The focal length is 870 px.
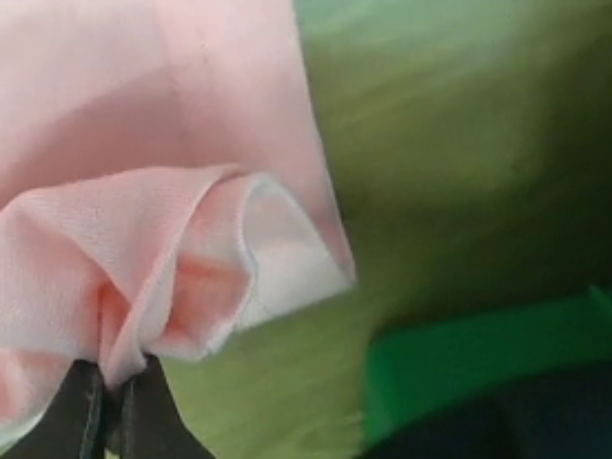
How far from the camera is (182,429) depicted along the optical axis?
0.105 metres

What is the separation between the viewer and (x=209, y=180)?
0.148m

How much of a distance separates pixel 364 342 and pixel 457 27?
0.081 m

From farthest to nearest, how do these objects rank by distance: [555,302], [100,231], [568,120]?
1. [555,302]
2. [568,120]
3. [100,231]

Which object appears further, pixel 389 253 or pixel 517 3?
pixel 389 253

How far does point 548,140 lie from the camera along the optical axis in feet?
0.641

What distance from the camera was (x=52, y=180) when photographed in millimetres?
166

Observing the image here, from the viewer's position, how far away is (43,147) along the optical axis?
161 mm

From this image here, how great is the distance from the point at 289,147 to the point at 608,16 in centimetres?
6.6

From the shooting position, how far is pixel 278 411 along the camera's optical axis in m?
0.224

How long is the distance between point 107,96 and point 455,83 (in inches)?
2.71

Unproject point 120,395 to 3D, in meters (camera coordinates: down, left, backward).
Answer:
(0.024, 0.026, -0.121)

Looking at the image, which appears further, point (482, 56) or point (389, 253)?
point (389, 253)

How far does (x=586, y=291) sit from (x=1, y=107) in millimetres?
148

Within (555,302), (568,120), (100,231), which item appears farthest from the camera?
(555,302)

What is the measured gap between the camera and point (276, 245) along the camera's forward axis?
17.1cm

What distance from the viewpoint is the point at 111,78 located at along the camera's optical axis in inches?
6.19

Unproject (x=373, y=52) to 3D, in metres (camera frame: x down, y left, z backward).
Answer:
(-0.033, -0.012, -0.170)

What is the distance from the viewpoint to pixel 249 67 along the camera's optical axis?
0.540 feet

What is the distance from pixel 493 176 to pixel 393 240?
0.98 inches

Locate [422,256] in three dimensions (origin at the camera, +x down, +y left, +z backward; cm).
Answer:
(0.6, -2.6, -20.5)

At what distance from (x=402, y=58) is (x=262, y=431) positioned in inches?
4.13

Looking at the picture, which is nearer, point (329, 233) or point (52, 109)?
point (52, 109)
